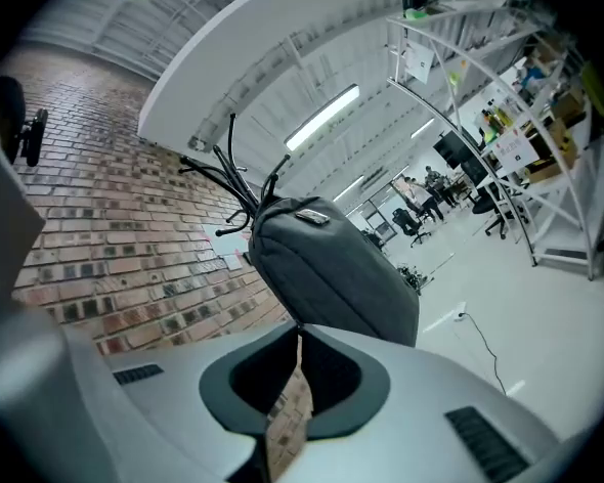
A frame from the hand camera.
pixel (371, 133) depth - 312cm
distance from pixel (359, 152) to the bag located at (330, 268) - 434cm
depth of pixel (303, 200) - 38cm
which nearer pixel (359, 152) vs the bag located at (330, 268) - The bag located at (330, 268)
range to pixel (340, 193) - 492cm
pixel (309, 110) camera distance - 181cm
pixel (270, 182) to pixel (235, 146) dist - 188cm
distance from camera to pixel (235, 146) - 171cm
